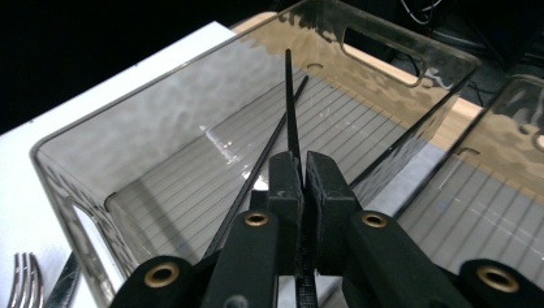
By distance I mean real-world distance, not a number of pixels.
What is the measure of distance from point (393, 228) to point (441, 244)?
16.1cm

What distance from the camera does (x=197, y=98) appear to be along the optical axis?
9.44 inches

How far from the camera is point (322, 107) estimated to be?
0.909ft

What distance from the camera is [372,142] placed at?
24.9cm

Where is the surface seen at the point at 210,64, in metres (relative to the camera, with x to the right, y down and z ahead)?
(-0.050, -0.073, 0.229)

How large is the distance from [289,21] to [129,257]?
0.237m

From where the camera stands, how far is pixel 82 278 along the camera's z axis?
0.198m

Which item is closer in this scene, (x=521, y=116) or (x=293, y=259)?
(x=293, y=259)

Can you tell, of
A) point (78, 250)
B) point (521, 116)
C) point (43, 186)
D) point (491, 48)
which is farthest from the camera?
point (491, 48)

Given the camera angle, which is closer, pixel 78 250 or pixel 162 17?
pixel 78 250

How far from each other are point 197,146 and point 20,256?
0.491 feet

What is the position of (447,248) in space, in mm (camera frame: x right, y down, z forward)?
(119, 65, 192)

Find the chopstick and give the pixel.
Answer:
(292, 115)

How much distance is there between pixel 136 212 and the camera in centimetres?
22.5

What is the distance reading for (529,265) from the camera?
7.17 inches

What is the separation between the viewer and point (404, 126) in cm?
25.6

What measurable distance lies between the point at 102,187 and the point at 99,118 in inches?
2.51

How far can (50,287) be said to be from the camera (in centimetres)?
19.5
